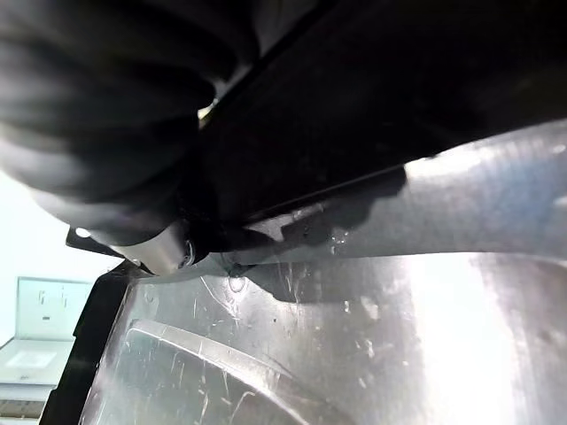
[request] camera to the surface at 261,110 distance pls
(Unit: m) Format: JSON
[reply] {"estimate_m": 0.095}
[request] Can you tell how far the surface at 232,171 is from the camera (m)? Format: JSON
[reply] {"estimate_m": 0.110}
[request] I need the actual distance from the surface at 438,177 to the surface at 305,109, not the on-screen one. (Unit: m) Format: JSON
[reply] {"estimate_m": 0.045}
